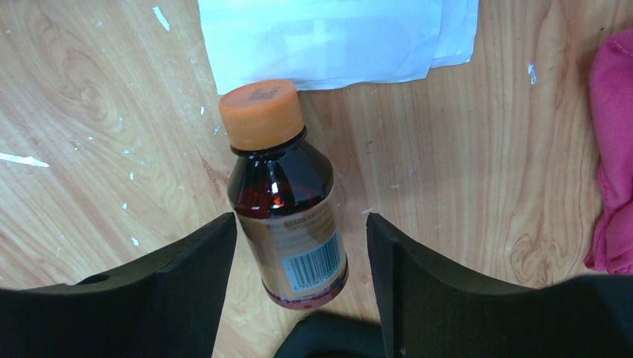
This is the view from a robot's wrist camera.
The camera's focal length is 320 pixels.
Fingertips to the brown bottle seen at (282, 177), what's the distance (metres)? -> Something like 0.038 m.
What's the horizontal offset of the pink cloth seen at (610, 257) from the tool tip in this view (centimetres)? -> 16.9 cm right.
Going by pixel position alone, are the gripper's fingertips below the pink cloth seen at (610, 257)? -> No.
